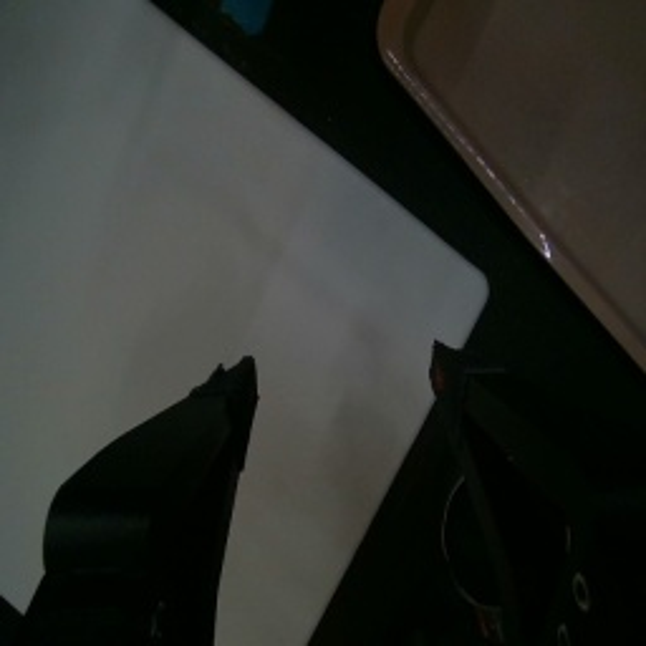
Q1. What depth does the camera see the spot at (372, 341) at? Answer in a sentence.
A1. From where the picture was taken, the spot at (372, 341) is about 20.2 centimetres away.

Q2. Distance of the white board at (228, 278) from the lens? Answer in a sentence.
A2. The camera sees the white board at (228, 278) at a depth of 20.8 centimetres.

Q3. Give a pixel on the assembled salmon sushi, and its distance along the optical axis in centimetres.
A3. I can't spot any assembled salmon sushi.

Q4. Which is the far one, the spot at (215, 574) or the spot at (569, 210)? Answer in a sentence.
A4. Of the spot at (215, 574) and the spot at (569, 210), the more remote from the camera is the spot at (569, 210).

